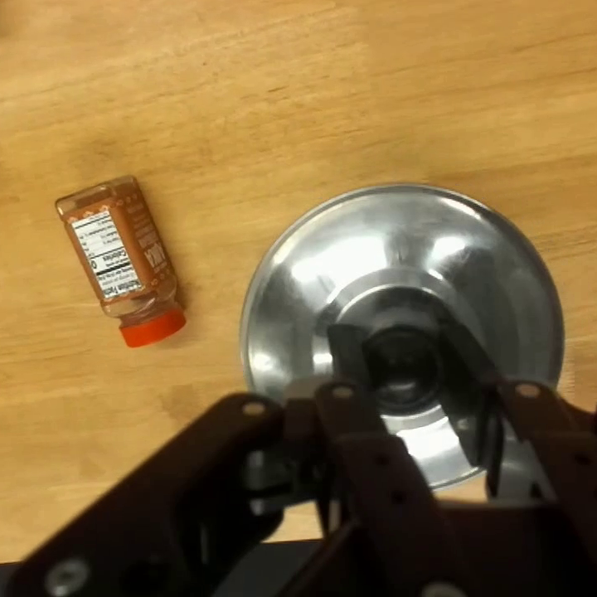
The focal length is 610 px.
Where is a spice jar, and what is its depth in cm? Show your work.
Position in the image: (122, 249)
Opposite edges: (92, 186), (161, 340)
Size in pixels = √((161 - 92)² + (340 - 186)²) = 169 px
Actual size ≈ 10.6 cm
Distance = focal length · actual size / size in pixels = 610 · 10.6 / 169 = 38.3 cm
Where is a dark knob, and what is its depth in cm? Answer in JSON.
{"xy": [403, 369], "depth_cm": 16.6}
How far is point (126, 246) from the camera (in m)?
0.381
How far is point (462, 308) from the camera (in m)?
0.177
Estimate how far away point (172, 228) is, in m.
0.419
